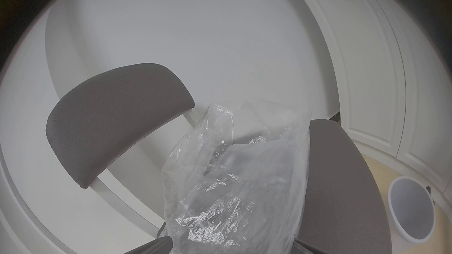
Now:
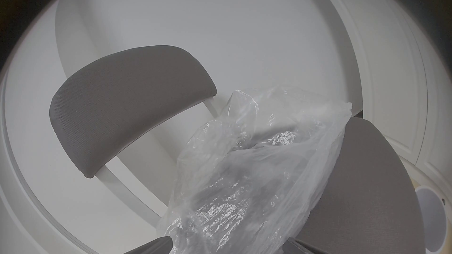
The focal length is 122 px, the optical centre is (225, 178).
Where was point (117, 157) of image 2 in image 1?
[107, 168]
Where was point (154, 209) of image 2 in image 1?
[142, 213]
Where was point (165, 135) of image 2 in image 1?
[150, 145]
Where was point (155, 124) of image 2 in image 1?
[140, 138]
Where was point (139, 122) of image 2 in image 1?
[125, 138]
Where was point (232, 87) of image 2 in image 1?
[211, 97]
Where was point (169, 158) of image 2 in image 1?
[155, 167]
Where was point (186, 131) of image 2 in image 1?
[170, 140]
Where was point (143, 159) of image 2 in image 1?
[130, 169]
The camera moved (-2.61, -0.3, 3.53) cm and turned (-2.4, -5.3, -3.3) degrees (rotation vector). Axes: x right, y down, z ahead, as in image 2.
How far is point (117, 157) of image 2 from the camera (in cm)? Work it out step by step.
Same point in image 1: (107, 168)
Lens distortion: too large to triangulate
Estimated depth ≈ 22.6 cm
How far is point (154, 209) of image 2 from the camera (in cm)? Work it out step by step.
Same point in image 1: (142, 213)
Lens distortion: too large to triangulate
Estimated depth ≈ 22.3 cm
